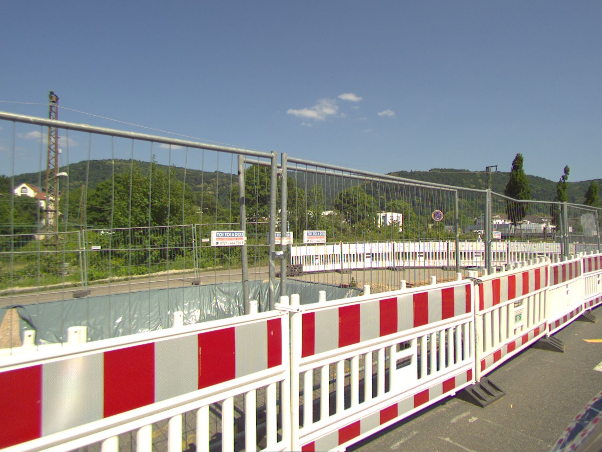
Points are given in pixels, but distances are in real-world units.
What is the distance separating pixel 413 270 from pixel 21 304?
41.8ft

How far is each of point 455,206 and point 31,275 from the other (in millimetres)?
18116

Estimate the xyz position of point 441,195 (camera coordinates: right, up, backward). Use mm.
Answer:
(1770, 367, -4706)

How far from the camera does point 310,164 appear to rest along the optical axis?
2.85m

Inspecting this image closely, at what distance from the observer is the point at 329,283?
11.1 metres

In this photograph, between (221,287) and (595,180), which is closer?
(221,287)

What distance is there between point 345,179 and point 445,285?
790 cm

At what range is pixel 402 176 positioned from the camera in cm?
361

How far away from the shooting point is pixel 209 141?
2207mm

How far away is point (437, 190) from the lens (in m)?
4.10

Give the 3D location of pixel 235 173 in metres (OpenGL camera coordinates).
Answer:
(-0.41, 0.32, -2.36)

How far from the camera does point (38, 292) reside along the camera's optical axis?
1399cm

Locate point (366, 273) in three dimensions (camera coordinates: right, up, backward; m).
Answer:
(2.37, -1.66, -13.61)

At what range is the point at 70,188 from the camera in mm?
1792

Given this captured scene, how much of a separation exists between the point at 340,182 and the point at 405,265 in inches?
518

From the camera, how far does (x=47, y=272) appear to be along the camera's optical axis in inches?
653

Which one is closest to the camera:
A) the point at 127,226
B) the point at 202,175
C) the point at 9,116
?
the point at 9,116

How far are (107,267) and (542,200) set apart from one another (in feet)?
55.5

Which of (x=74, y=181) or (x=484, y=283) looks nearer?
(x=74, y=181)

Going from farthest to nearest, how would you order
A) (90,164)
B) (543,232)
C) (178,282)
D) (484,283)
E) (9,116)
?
1. (543,232)
2. (178,282)
3. (484,283)
4. (90,164)
5. (9,116)

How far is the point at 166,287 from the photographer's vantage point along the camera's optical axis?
12.3 m

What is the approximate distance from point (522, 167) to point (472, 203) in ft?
73.8
